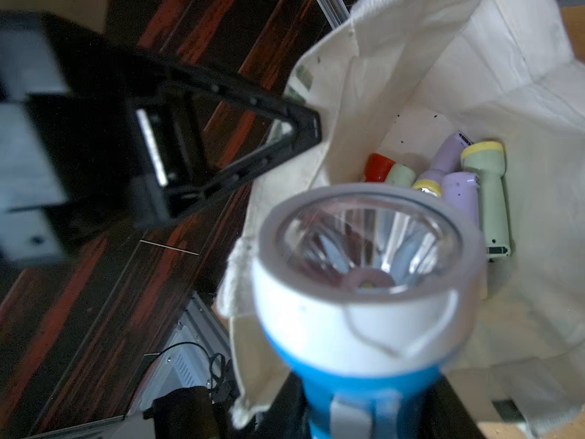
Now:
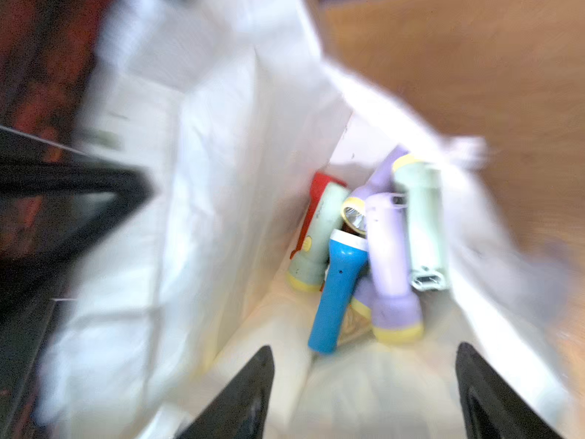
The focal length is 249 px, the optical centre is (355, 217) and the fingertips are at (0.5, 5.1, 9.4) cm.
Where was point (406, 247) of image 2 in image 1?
[480, 220]
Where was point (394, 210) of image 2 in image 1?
[475, 187]
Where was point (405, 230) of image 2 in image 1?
[480, 207]
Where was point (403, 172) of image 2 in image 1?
[478, 158]
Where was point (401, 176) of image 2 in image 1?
[474, 161]
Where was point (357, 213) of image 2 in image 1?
[429, 192]
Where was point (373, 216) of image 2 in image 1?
[456, 191]
